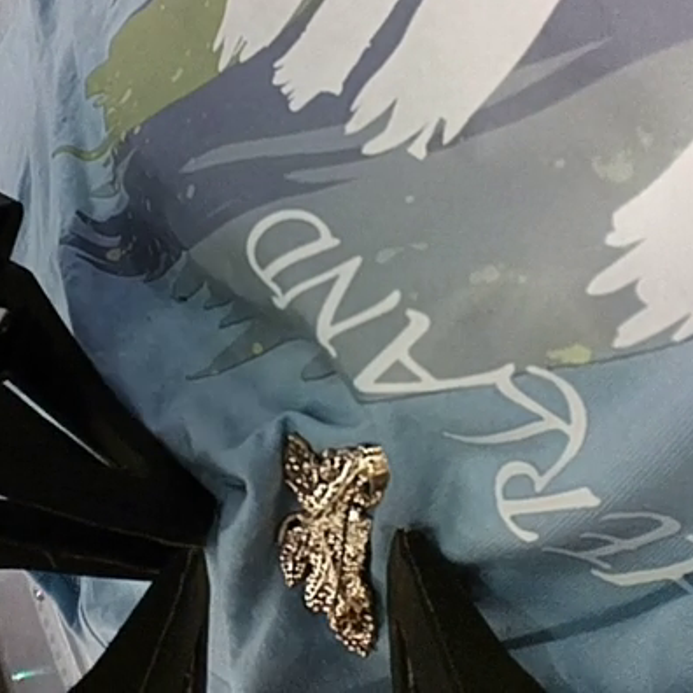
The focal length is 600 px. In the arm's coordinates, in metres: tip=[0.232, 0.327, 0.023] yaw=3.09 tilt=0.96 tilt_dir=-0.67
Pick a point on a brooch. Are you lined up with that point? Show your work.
Brooch: pixel (336, 483)
Going straight down, the gripper lands at: (327, 561)
Error right in the picture ~ -0.001 m
Error up in the picture ~ 0.014 m
Picture right, in the arm's axes = (cos(yaw), sin(yaw)) = (cos(3.09), sin(3.09)) = (-0.999, 0.052)
Picture up, in the arm's axes = (-sin(yaw), cos(yaw)) = (-0.052, -0.999)
Move = error right * picture right + error up * picture up = -0.001 * (-0.999, 0.052) + 0.014 * (-0.052, -0.999) = (0.000, -0.014) m
Goal = tip + move = (0.232, 0.327) + (0.000, -0.014) = (0.232, 0.313) m
Length of the move = sqrt(0.000**2 + (-0.014)**2) = 0.014 m
Lined up (within 0.02 m)? 0.014 < 0.02, so yes
